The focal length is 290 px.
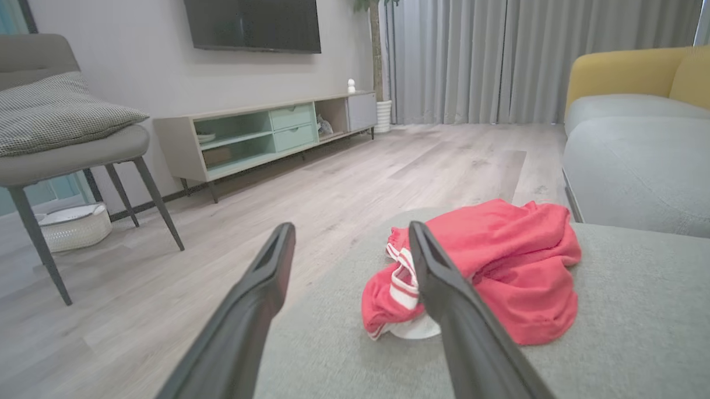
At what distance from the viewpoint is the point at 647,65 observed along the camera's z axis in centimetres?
197.5

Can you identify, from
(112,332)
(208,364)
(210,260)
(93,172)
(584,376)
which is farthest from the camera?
(93,172)

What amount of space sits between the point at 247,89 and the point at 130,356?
1.930 meters

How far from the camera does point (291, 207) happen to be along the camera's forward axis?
1522mm

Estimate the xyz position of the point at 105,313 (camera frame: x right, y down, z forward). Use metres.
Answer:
(-0.789, 0.360, 0.847)

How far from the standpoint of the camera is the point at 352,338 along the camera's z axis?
0.822ft

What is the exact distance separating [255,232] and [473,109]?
3.107m

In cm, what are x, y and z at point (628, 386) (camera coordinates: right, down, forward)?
(18.2, 12.4, 17.7)

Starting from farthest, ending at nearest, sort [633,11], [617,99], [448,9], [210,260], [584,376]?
[448,9]
[633,11]
[617,99]
[210,260]
[584,376]

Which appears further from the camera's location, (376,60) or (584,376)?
(376,60)

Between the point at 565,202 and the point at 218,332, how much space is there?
1.559 meters

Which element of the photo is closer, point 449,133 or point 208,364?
point 208,364

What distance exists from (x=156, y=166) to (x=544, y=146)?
272.4 centimetres

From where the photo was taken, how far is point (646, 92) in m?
2.013

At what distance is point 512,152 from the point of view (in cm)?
213.3

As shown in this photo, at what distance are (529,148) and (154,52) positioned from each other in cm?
259.2

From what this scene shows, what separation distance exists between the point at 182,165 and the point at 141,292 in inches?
37.22

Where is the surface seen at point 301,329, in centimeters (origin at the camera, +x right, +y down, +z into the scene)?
(-5.2, 12.8, 27.4)

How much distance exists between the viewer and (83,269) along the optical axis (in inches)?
43.14

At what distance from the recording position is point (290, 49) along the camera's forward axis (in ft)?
7.610

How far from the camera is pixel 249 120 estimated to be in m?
2.002

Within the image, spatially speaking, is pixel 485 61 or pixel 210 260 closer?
pixel 210 260

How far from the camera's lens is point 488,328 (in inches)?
2.51
